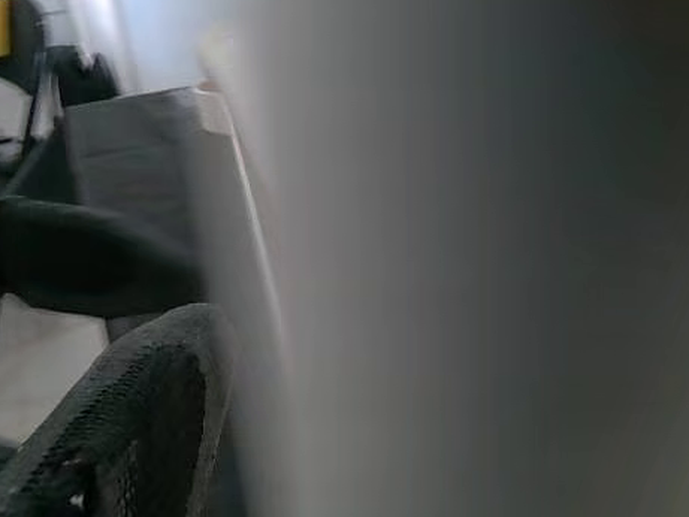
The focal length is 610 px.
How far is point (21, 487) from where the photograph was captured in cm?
6.1

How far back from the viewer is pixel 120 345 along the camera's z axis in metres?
0.086

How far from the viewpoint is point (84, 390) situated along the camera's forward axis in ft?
0.240

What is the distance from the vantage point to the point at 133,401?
0.072 meters

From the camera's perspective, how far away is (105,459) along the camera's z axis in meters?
0.065

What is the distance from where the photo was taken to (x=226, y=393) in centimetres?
9.5

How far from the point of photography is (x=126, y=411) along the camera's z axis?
70mm
